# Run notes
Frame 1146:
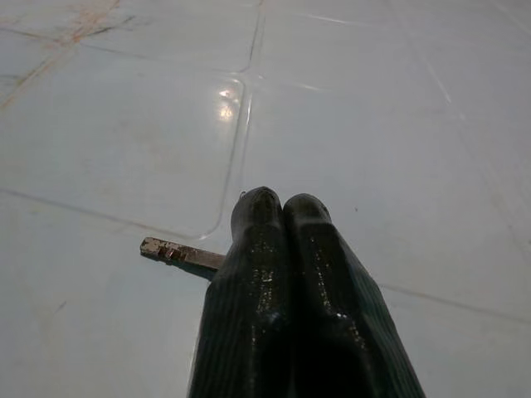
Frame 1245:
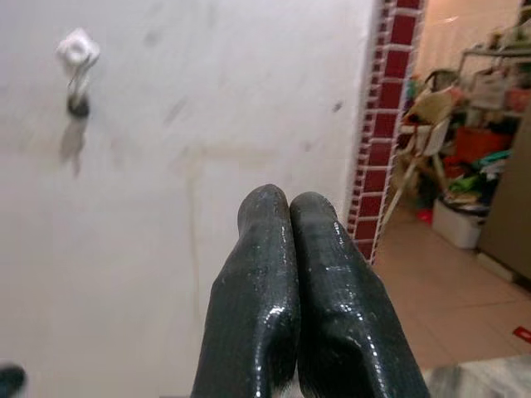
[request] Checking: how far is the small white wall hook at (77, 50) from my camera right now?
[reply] about 44.2 centimeters
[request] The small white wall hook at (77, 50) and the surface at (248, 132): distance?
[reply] about 25.7 centimeters
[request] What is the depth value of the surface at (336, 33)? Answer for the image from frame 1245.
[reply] about 49.5 centimeters
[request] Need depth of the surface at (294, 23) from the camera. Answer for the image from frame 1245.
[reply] about 48.4 centimeters
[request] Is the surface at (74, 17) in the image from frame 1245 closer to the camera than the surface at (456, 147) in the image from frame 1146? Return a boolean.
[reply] false
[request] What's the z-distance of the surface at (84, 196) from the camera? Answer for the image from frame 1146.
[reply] about 12.1 centimeters
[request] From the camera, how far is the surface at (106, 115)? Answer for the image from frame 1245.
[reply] about 47.8 centimeters
